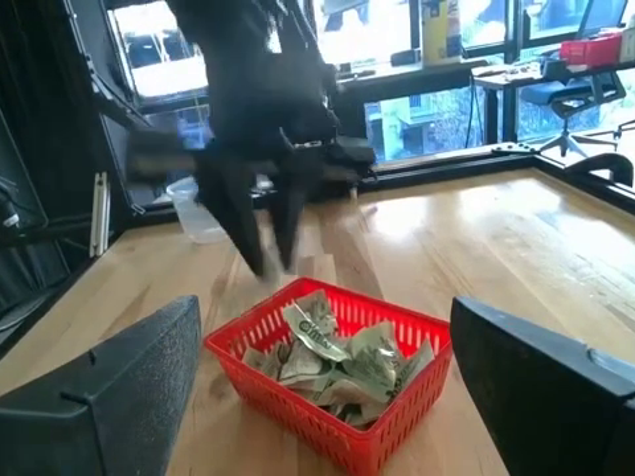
Query: where's the red basket at (357, 448) from the tool tip, lateral vertical and depth
Result: 0.026 m right; 0.134 m down; 0.083 m forward.
